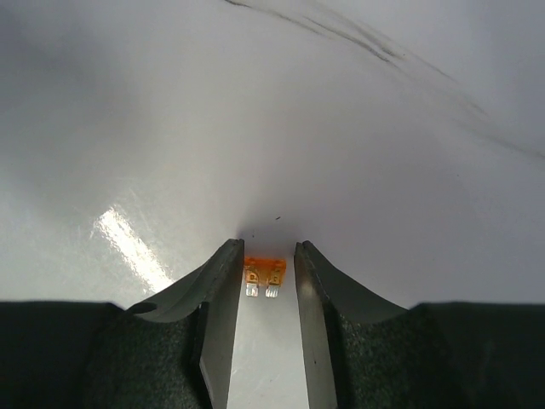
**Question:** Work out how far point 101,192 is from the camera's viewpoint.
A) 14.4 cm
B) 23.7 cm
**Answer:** A

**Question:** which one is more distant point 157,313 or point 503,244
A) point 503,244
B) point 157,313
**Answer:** A

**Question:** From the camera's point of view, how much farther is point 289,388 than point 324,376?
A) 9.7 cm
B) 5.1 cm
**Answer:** A

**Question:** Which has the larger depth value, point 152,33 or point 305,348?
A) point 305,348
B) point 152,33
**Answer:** B

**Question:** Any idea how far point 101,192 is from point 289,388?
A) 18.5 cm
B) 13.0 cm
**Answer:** B

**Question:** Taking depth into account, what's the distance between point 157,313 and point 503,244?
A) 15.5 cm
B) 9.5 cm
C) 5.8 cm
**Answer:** A

